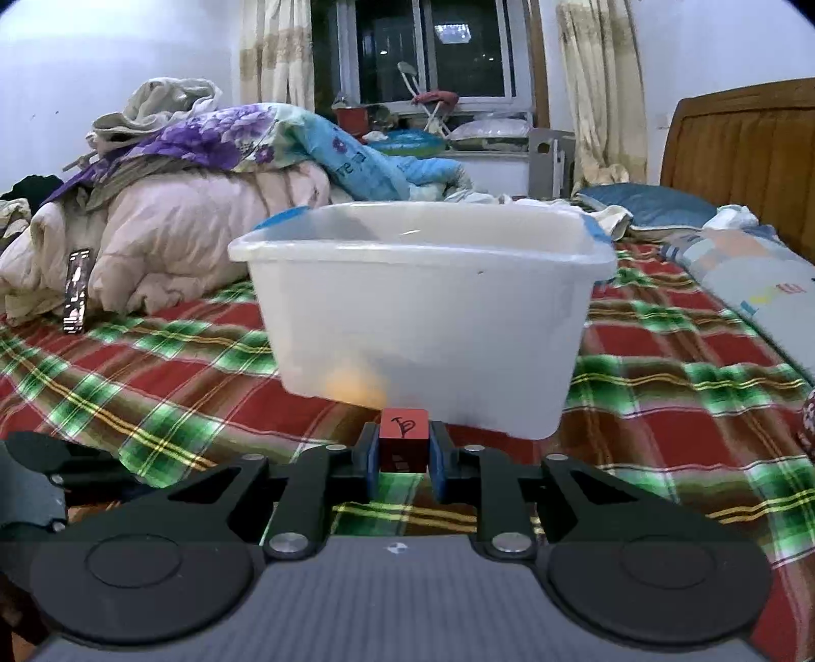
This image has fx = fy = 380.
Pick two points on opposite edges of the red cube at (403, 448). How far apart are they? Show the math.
True size ≈ 2.3 cm
Edges: (403, 472), (404, 408)
Size in pixels = √((404 - 403)² + (472 - 408)²) = 64 px
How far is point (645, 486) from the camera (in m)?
0.179
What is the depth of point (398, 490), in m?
0.209
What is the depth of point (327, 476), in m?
0.083
